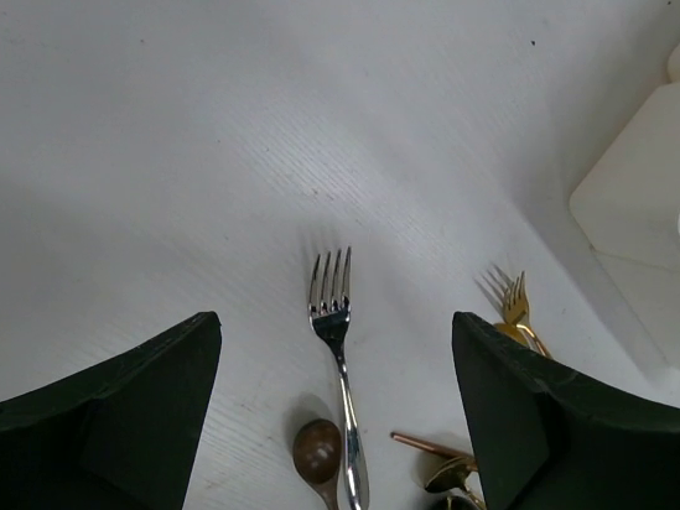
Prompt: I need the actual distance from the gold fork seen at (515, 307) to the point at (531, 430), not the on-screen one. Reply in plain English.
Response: The actual distance between the gold fork seen at (515, 307) and the point at (531, 430) is close to 283 millimeters.

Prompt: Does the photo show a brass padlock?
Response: No.

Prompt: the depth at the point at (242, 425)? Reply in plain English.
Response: The range from the camera to the point at (242, 425) is 281 millimeters.

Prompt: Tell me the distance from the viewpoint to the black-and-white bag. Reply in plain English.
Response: This photo doesn't show any black-and-white bag.

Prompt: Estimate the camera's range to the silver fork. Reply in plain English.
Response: By my estimate, the silver fork is 297 millimeters from the camera.

